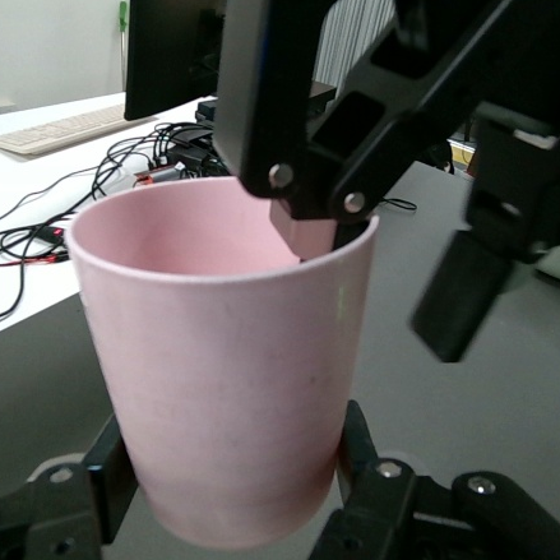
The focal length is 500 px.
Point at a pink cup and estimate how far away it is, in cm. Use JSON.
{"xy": [226, 339], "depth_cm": 8.8}
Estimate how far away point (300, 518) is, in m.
0.126
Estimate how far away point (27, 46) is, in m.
2.188
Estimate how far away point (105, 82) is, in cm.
258.1
